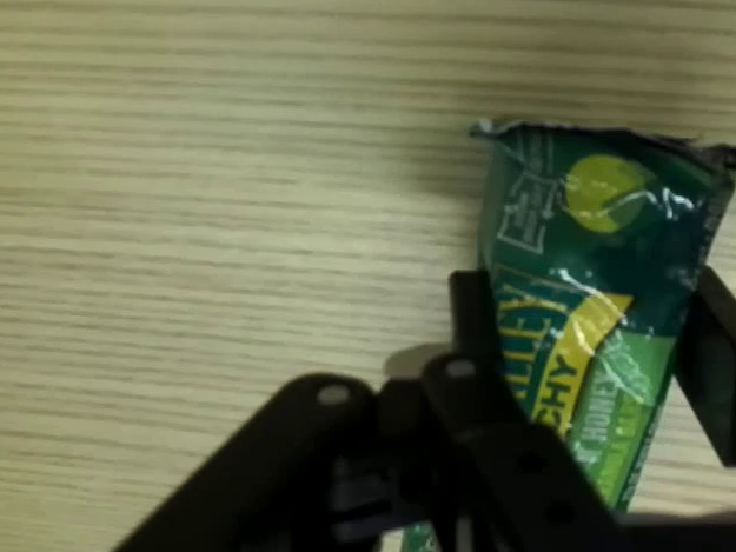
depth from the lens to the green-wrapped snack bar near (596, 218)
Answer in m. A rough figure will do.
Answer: 0.15 meters.
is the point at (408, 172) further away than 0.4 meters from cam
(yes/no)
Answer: No.
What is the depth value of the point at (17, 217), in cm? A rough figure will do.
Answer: 21 centimeters.
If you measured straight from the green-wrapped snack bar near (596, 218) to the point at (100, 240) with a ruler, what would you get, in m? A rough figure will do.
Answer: 0.12 meters.
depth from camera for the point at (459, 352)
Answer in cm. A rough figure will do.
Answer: 13 centimeters.
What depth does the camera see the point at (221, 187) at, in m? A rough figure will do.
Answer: 0.20 meters.
